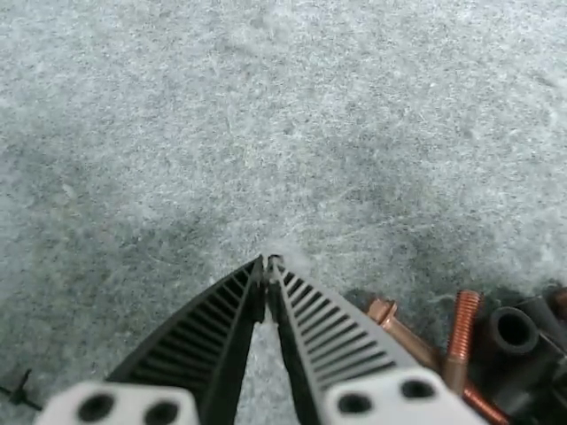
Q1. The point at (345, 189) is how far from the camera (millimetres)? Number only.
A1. 206

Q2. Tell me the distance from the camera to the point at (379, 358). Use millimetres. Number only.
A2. 83

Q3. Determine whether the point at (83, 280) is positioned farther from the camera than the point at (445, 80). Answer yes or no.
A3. No

